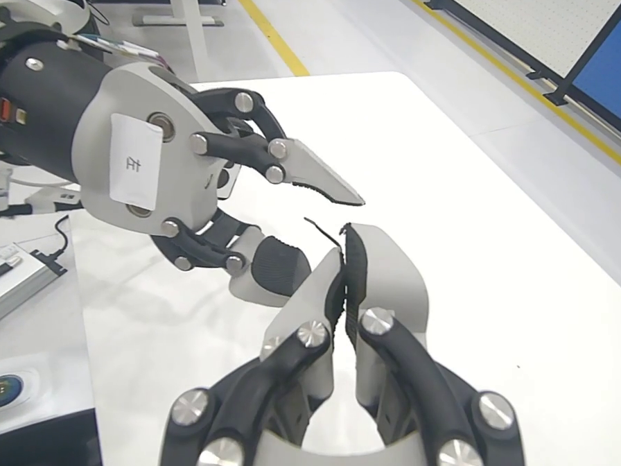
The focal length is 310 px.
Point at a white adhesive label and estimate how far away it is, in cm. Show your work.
Pixel: (134, 154)
Edges: (133, 205), (137, 119)
Span in pixels = √((137 − 133)² + (205 − 119)²) = 86 px
Physical span ≈ 3.7 cm
Distance = focal length × physical span ÷ span in pixels = 310 × 3.7 ÷ 86 = 13.3 cm
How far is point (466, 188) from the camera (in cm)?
47.2
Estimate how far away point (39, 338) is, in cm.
81.8
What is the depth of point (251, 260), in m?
0.167
